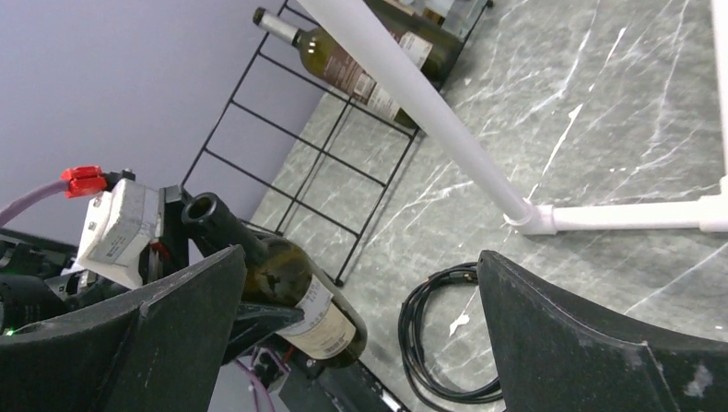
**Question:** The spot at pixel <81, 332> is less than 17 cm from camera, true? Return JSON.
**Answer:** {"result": true}

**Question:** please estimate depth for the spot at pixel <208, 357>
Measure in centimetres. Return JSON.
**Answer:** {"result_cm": 12.0}

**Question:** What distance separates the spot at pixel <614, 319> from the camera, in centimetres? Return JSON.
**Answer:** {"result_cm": 8.2}

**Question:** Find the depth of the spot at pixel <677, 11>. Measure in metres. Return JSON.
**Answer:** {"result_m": 0.453}

